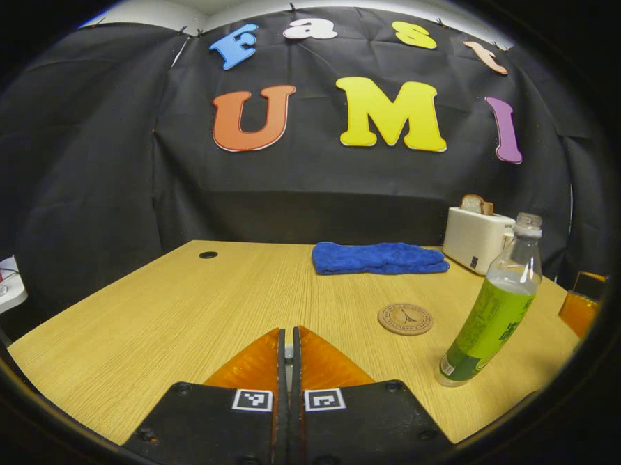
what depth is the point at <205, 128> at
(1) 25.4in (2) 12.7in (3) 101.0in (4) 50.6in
1
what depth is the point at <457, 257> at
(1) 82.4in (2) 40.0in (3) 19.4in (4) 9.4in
3
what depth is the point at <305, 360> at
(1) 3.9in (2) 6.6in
1
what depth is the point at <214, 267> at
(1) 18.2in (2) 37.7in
1
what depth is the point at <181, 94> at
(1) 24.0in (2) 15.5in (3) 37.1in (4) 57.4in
1
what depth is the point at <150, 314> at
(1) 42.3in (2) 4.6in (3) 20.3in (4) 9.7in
4
